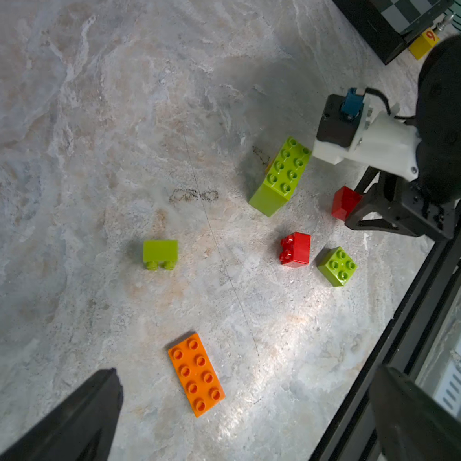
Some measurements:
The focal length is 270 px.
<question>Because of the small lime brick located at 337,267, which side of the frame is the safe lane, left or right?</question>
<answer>left</answer>
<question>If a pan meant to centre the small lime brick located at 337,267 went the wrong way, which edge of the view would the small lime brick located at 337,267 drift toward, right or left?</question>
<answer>right</answer>
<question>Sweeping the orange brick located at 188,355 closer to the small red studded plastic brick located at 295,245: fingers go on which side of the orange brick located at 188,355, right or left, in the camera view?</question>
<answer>left</answer>
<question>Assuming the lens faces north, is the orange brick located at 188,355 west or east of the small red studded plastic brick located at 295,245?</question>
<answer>west</answer>
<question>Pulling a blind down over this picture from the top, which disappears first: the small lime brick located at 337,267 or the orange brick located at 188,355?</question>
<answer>the small lime brick</answer>
